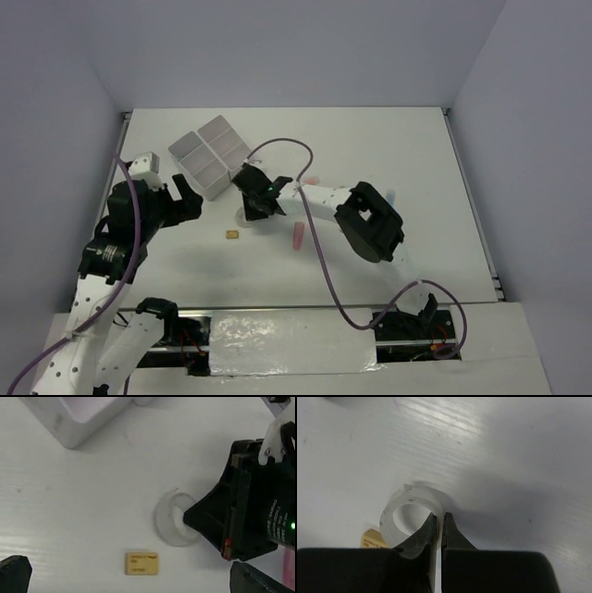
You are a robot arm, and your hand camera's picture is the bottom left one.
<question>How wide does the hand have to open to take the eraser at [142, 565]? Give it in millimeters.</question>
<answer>Approximately 23 millimeters.</answer>
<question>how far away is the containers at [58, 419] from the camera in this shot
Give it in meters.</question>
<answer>Its depth is about 0.33 meters.</answer>
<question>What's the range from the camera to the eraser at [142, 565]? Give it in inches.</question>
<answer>Depth: 15 inches.</answer>
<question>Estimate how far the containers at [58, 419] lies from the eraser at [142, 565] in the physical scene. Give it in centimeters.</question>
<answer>Straight line: 16 centimeters.</answer>
